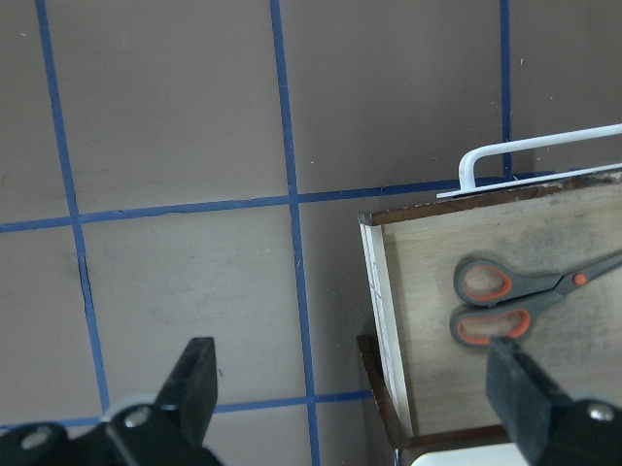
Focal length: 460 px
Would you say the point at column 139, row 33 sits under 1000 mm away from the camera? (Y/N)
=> Y
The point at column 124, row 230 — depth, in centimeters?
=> ~49.8 cm
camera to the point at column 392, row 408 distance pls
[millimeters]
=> ~369 mm
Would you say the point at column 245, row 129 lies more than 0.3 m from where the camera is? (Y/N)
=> Y
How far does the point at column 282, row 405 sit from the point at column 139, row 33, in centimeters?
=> ~43.9 cm
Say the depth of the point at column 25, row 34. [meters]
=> ~0.465 m
